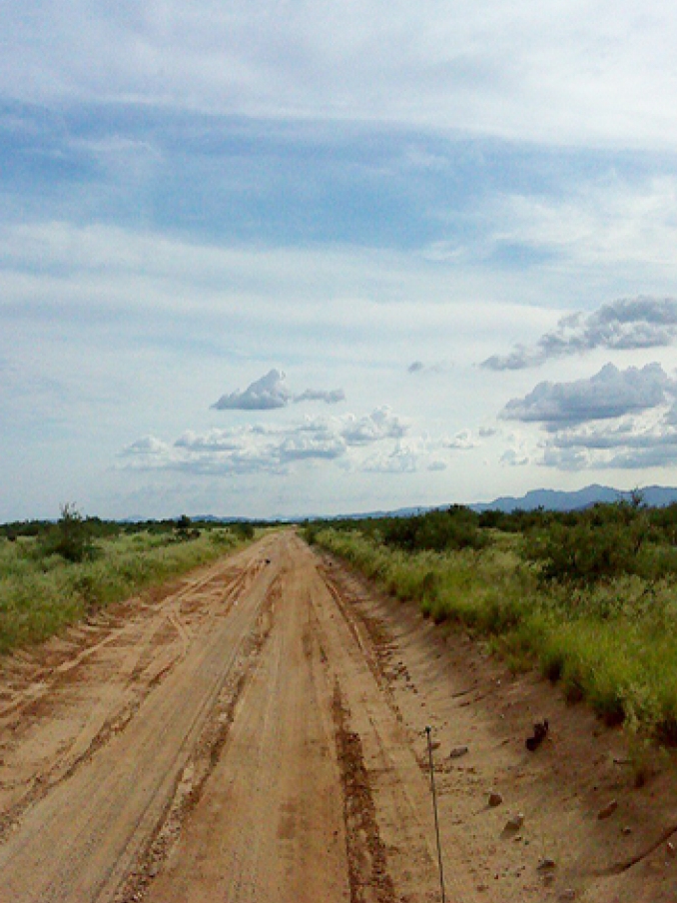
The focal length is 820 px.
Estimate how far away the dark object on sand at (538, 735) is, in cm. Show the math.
Opposite edges: (546, 718), (529, 751)
Physical span ≈ 37.5 cm
Span in the image = √((546 - 529)² + (751 - 718)²) = 37 px
Depth = focal length × physical span / span in the image = 820 × 37.5 / 37 = 831.1 cm
